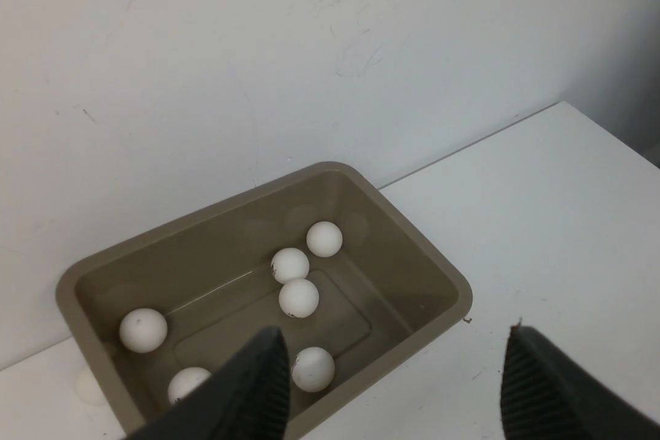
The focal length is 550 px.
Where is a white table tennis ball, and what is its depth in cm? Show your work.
Pixel: (142, 327)
Opposite edges: (143, 308), (143, 352)
Size in the image = 352 - 308 = 44 px
Real size ≈ 3.9 cm
Depth = focal length × real size / size in the image = 550 × 3.9 / 44 = 48.8 cm
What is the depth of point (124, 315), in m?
0.513
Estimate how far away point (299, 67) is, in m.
0.484
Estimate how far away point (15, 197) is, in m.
0.390
